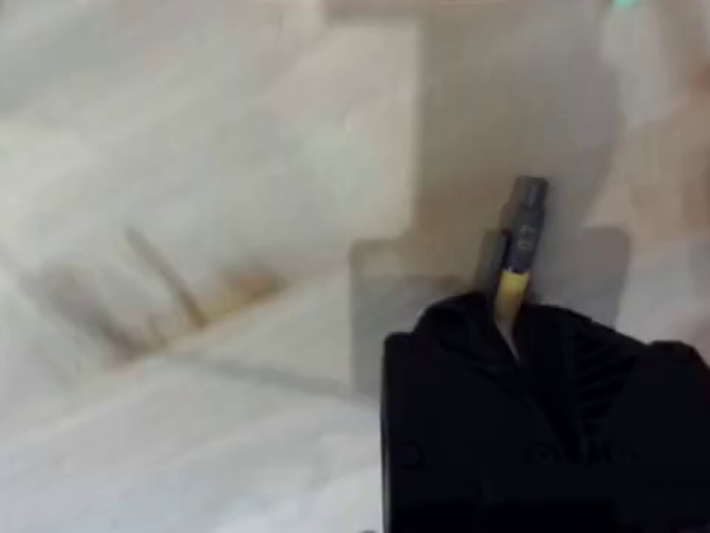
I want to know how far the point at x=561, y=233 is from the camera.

19.7 cm

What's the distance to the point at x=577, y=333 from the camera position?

16.6 cm

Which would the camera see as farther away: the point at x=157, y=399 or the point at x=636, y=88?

the point at x=157, y=399

